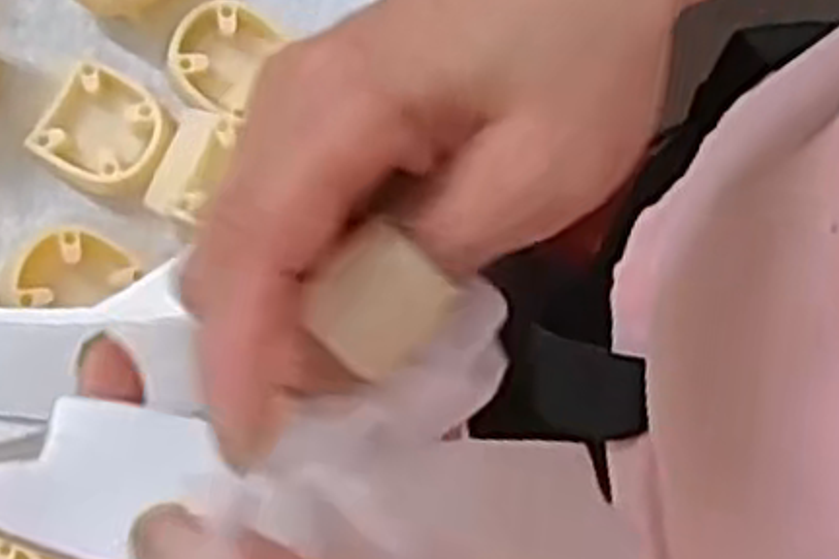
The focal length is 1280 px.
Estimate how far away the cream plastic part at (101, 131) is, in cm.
51.9
